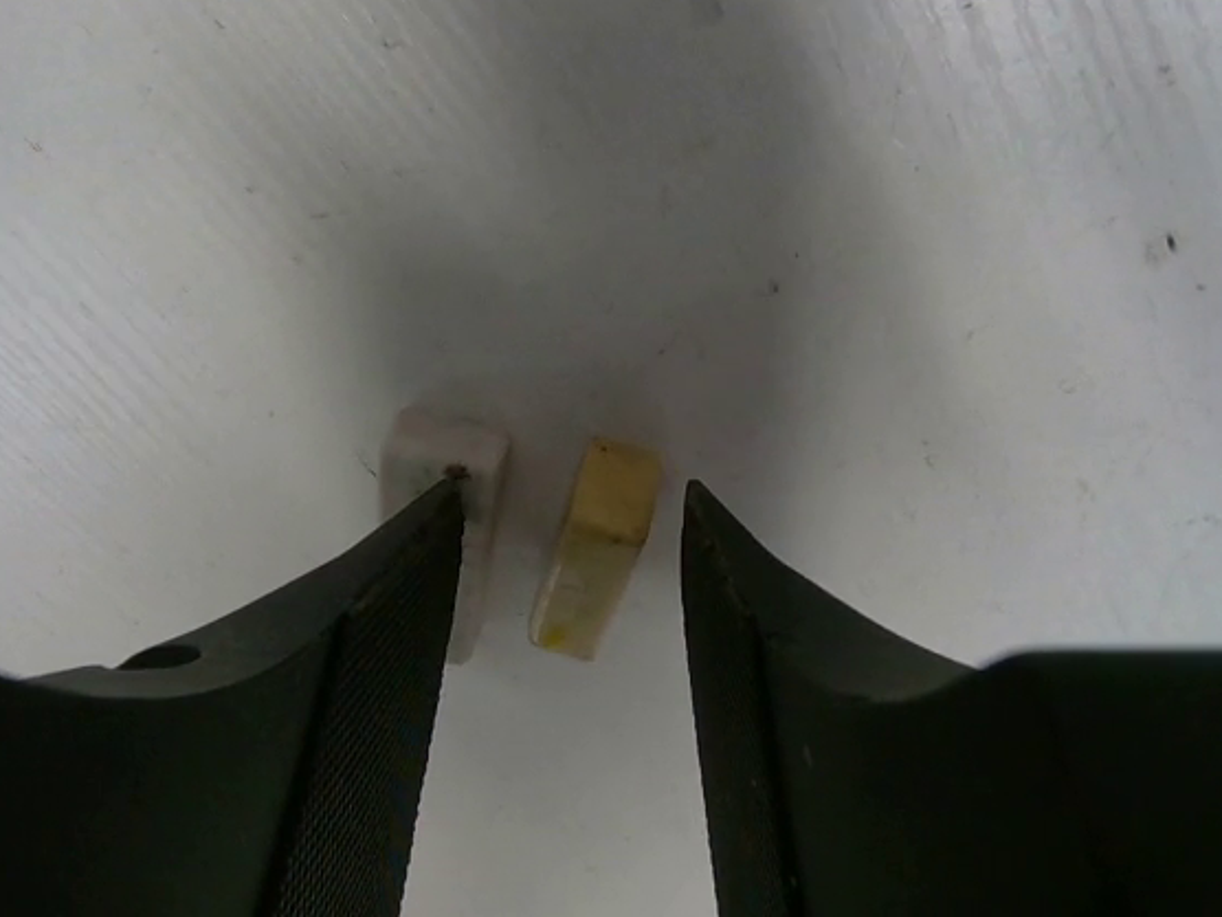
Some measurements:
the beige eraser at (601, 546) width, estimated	13 mm
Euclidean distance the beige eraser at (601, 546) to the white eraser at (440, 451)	33 mm
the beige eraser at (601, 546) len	39 mm
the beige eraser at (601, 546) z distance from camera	137 mm
